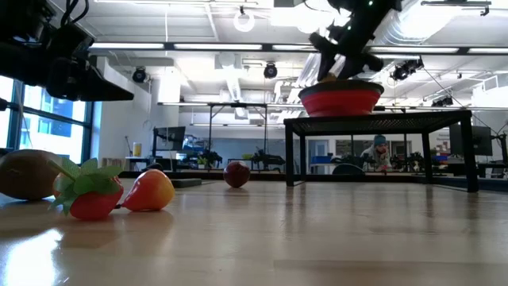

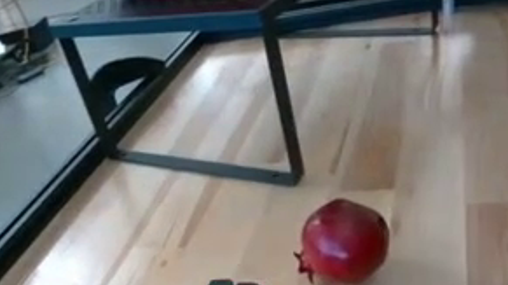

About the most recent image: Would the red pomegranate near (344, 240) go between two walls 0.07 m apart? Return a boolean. True
